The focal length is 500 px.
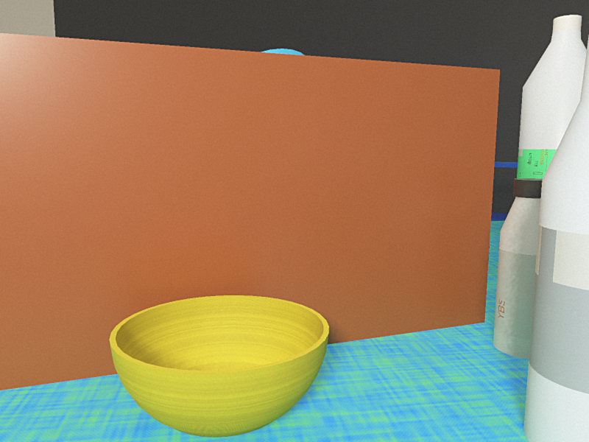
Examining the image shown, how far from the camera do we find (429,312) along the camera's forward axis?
423 mm

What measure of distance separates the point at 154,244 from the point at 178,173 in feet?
0.168

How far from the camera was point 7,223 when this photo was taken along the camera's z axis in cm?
30.5

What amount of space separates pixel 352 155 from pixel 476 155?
0.383 feet

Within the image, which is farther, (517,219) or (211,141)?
(517,219)

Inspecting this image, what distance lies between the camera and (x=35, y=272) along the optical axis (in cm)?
31.4

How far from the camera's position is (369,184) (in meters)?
0.387

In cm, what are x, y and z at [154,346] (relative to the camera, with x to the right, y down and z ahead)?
(-8.9, 7.9, 31.3)

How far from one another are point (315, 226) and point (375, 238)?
5.3cm

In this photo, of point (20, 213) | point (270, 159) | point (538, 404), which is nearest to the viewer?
point (538, 404)

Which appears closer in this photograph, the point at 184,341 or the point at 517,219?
the point at 184,341

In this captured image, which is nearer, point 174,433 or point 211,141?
point 174,433

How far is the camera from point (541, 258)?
0.821ft

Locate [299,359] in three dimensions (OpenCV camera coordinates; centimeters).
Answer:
(0.2, 6.8, 24.4)

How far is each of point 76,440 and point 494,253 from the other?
64.5 centimetres

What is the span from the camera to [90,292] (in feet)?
1.074

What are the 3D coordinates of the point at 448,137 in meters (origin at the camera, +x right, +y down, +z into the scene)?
(0.126, -0.069, 0.406)

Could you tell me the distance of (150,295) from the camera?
13.42 inches

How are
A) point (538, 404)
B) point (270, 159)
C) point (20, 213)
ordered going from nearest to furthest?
1. point (538, 404)
2. point (20, 213)
3. point (270, 159)

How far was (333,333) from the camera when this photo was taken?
0.394 meters

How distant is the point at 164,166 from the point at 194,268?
73mm

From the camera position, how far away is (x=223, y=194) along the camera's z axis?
1.144ft

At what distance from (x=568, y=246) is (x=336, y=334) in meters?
0.204
